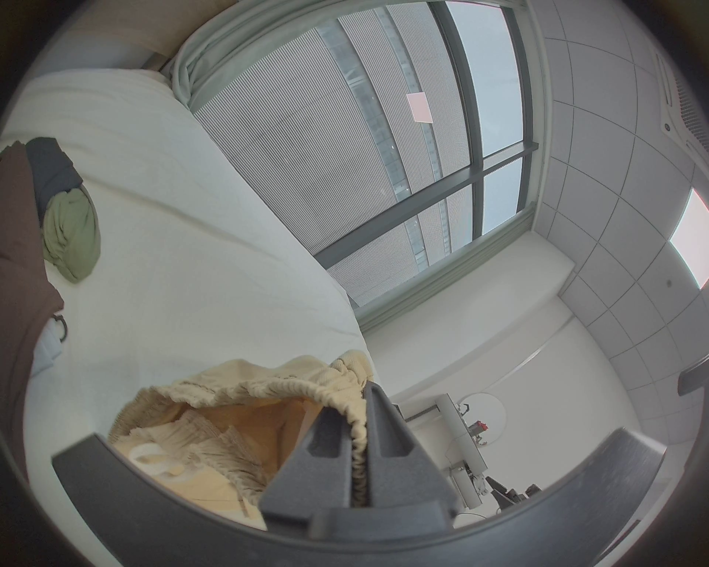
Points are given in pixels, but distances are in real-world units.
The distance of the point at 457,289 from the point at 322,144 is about one hundred ninety-eight centimetres.
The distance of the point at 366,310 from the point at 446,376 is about one hundred thirty-six centimetres.
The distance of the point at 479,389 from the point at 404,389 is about one hundred ten centimetres.
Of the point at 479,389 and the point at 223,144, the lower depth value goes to the point at 223,144.
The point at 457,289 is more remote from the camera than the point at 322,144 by one hundred eight centimetres.
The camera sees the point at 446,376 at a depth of two hundred ten centimetres.
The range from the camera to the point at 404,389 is one hundred seventy-six centimetres.
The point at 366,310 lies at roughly one hundred ninety-two centimetres from the camera.
